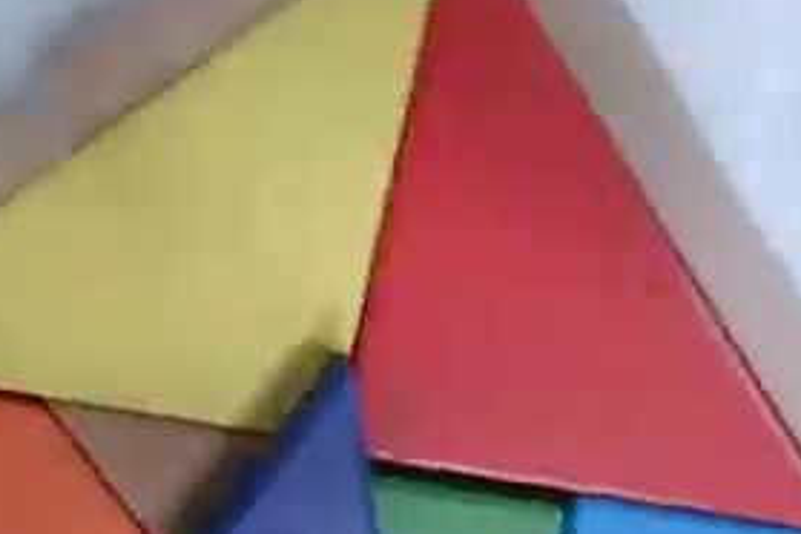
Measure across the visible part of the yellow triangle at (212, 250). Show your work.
Physical size ≈ 3.9 cm
Endpoints: (119, 118), (306, 382)
Size in the image = √((306 - 119)² + (382 - 118)²) = 324 px
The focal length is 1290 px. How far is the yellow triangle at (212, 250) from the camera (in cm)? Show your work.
Distance = focal length · physical size / size in the image = 1290 · 3.9 / 324 = 15.5 cm
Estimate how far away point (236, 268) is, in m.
0.16
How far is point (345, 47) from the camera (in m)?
0.15
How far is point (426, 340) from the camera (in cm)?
16.0
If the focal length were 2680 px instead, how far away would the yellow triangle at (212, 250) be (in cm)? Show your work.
Distance = focal length · physical size / size in the image = 2680 · 3.9 / 324 = 32.3 cm
